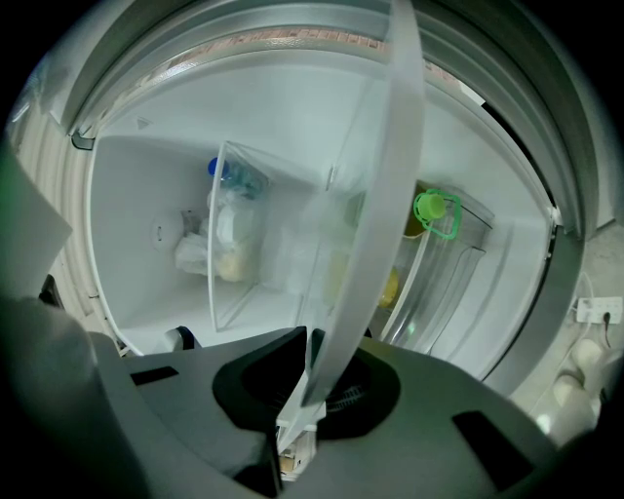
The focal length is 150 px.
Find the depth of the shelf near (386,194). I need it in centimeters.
4.6 centimeters
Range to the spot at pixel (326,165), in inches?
10.4 inches
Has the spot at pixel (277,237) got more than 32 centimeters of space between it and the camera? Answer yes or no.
yes
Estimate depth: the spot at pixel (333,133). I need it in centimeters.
15.4 centimeters
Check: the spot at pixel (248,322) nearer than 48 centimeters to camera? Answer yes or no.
yes
